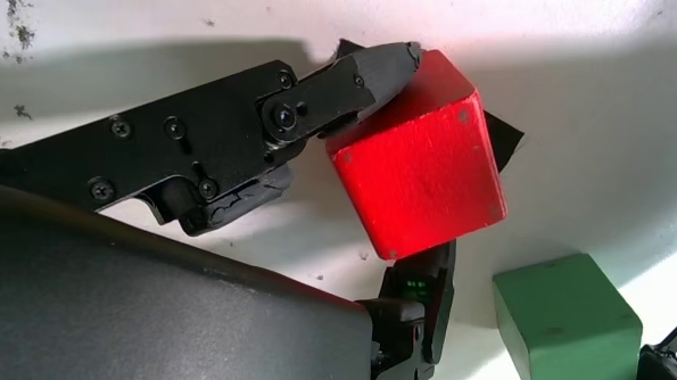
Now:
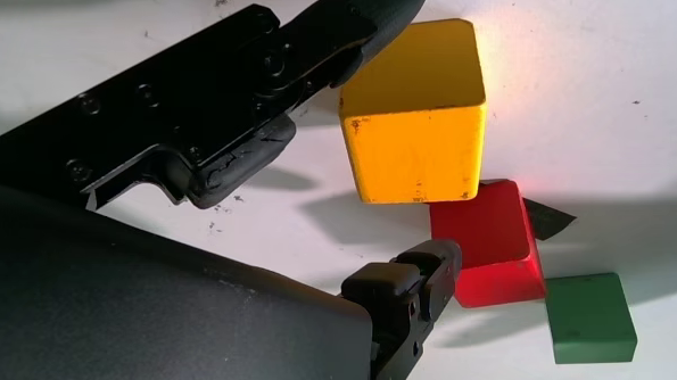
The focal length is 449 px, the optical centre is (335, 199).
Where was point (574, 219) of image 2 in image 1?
[524, 139]
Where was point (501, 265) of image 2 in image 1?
[438, 122]
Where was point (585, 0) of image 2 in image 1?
out of view
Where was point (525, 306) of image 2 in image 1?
[474, 333]
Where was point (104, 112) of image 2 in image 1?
on the gripper
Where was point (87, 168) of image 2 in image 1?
on the gripper
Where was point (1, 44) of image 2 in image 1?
out of view
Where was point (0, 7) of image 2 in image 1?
out of view
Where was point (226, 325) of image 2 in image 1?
on the gripper
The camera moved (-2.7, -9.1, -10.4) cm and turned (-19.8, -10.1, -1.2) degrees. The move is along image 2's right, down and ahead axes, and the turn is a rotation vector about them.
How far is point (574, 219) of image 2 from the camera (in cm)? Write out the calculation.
In image 1: (524, 139)
Lens distortion: small
With the camera's turn undone = (524, 139) rotated by (19.8, 10.1, 1.2) degrees = (661, -45)
Disparity in y = -45 - 219 = -264 px
Pixels from centre = -45 - 199 = -244 px
Depth = (focal length * move down - pixels from centre * move ahead) / disparity = (449 * (-9.1) - (-244) * (-10.4)) / (-264) = (-4085.9 - 2537.6) / (-264) = -6623.5 / (-264) = 25.1 cm
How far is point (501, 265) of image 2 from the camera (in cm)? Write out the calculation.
In image 1: (438, 122)
Lens distortion: small
With the camera's turn undone = (438, 122) rotated by (19.8, 10.1, 1.2) degrees = (551, -64)
Disparity in y = -64 - 265 = -329 px
Pixels from centre = -64 - 199 = -263 px
Depth = (focal length * move down - pixels from centre * move ahead) / disparity = (449 * (-9.1) - (-263) * (-10.4)) / (-329) = (-4085.9 - 2735.2) / (-329) = -6821.1 / (-329) = 20.7 cm
